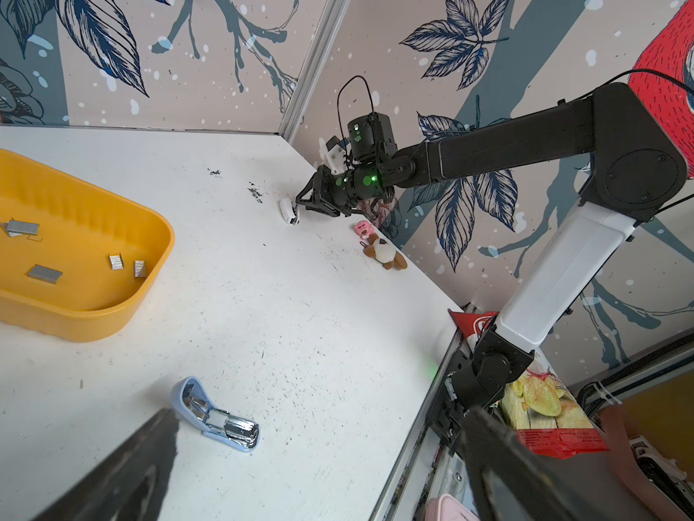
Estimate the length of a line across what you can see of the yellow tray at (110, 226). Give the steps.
Actual size ~ 17.4 cm
Opposite edges: (3, 320), (48, 166)
Size in pixels = sqrt((48 - 3)**2 + (320 - 166)**2) = 160 px
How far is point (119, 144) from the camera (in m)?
0.54
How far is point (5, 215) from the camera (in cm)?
35.0
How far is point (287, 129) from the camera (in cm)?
94.3
